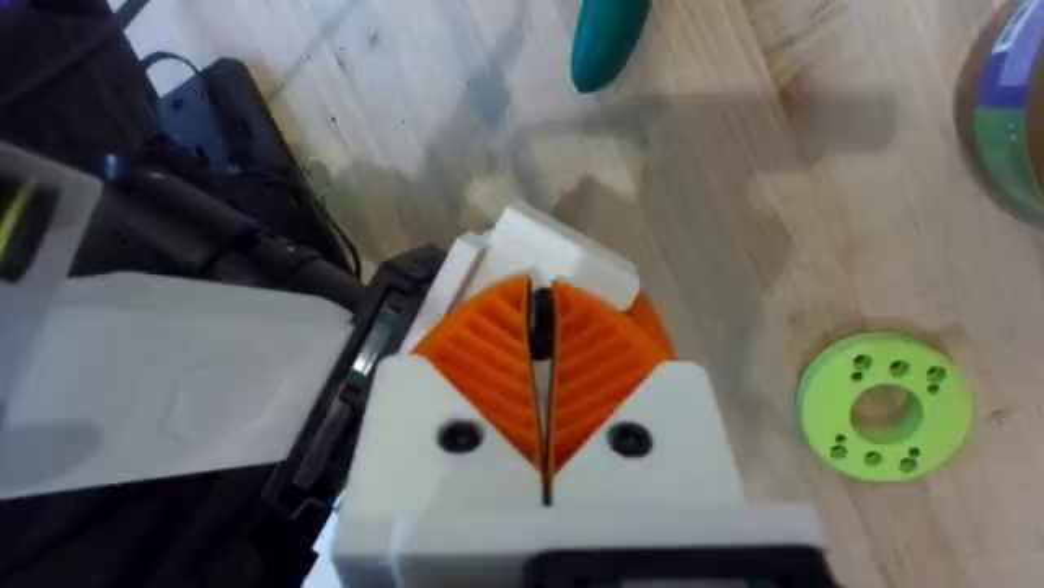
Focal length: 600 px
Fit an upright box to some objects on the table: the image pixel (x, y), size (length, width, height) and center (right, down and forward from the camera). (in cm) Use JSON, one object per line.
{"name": "lime green plastic ring", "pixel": [935, 417], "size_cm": [8.9, 8.8, 2.0], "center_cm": [20.8, 6.4, 34.8]}

